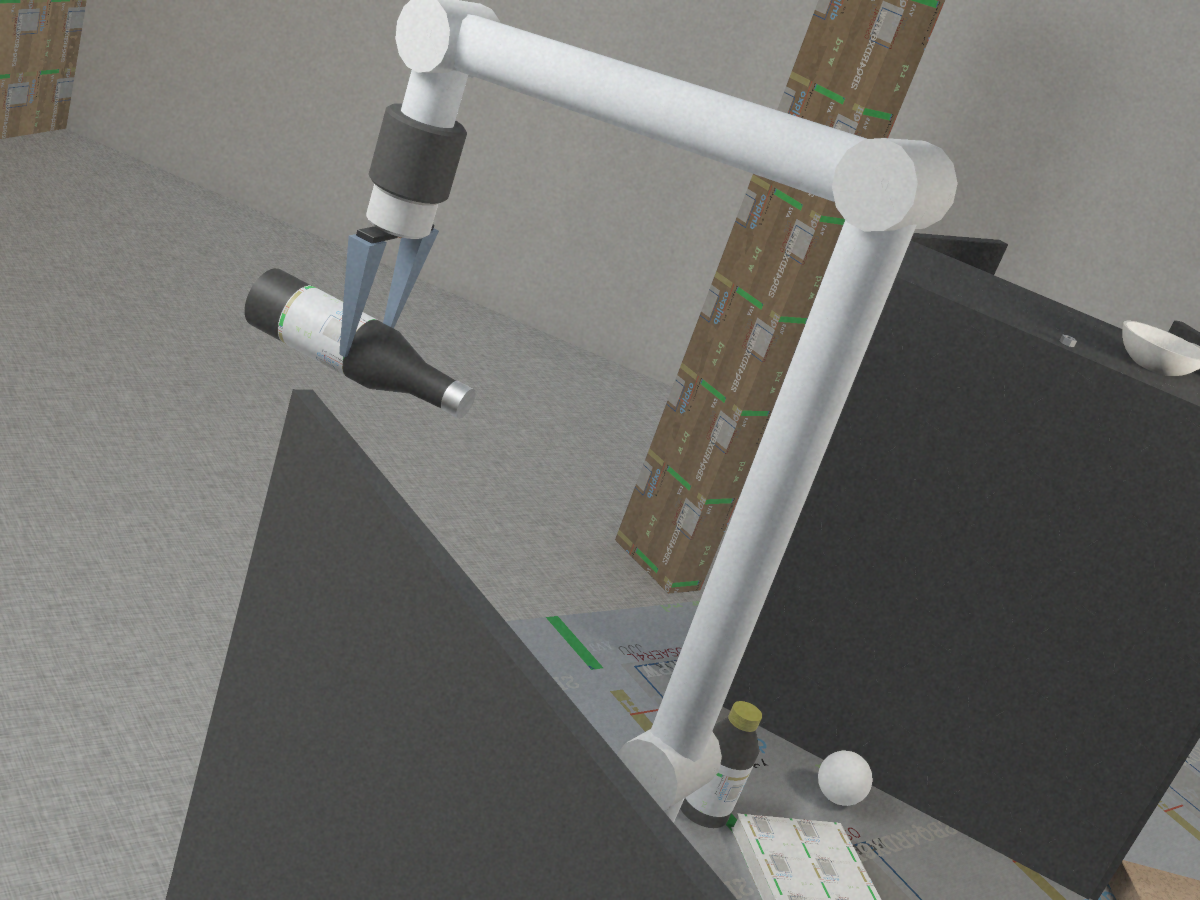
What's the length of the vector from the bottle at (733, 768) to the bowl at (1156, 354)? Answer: 0.57 m.
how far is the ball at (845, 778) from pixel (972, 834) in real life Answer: 0.17 m.
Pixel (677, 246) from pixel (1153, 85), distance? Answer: 1.47 m.
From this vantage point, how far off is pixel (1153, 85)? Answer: 3.82 m.
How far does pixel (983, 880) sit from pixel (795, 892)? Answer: 0.26 m.
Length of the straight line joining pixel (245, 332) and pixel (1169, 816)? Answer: 2.86 m.
